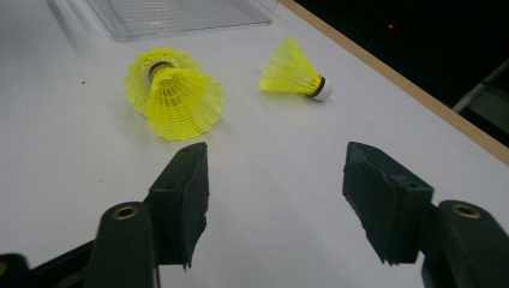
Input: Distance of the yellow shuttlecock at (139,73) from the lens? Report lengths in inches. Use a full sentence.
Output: Looking through the camera, the yellow shuttlecock at (139,73) is about 8.6 inches away.
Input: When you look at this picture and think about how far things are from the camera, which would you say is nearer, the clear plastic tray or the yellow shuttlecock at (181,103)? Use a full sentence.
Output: Of the clear plastic tray and the yellow shuttlecock at (181,103), the lower depth value goes to the yellow shuttlecock.
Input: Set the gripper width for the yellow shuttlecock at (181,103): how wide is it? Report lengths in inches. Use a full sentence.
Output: A grasp on the yellow shuttlecock at (181,103) requires a jaw opening of about 2.4 inches.
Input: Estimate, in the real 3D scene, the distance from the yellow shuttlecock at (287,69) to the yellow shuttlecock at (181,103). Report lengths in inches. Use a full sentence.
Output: Going straight from the yellow shuttlecock at (287,69) to the yellow shuttlecock at (181,103) covers 4.5 inches.
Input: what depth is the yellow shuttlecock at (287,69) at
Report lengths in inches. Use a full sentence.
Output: The yellow shuttlecock at (287,69) sits 10.7 inches from the camera.
